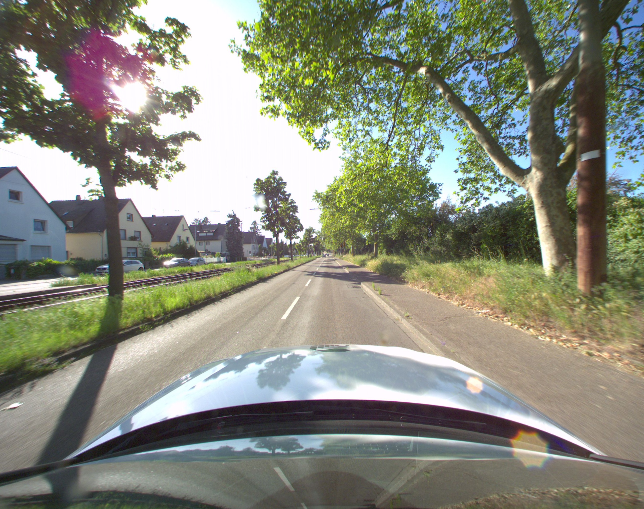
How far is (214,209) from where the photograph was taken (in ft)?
119

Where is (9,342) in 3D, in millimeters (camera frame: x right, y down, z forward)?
(-4148, 1152, 3152)

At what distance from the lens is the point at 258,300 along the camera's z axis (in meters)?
8.02

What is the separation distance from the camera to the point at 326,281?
43.8 feet

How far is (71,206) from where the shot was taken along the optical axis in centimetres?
3642

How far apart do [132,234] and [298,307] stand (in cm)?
4283

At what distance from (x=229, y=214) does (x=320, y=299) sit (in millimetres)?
66424

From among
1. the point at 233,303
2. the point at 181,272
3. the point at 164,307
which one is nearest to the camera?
the point at 164,307

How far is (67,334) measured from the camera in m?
4.00

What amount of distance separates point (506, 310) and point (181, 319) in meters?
7.27

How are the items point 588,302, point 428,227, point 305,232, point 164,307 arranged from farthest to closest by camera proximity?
point 305,232 > point 428,227 > point 164,307 > point 588,302

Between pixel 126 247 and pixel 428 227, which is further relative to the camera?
pixel 126 247

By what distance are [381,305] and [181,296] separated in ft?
20.0

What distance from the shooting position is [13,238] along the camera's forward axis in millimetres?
22783

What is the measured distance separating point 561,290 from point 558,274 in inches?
26.5

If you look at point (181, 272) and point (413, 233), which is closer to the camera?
point (181, 272)

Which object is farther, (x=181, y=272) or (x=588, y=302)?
(x=181, y=272)

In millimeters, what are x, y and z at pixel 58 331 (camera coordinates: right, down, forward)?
(-4184, 1202, 3759)

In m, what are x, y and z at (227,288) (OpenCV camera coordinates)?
(-4.00, 1.42, 9.71)

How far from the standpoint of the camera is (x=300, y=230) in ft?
119

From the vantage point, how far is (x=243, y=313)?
6.37 m

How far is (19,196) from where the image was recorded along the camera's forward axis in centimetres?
2419

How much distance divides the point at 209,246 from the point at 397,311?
234 feet
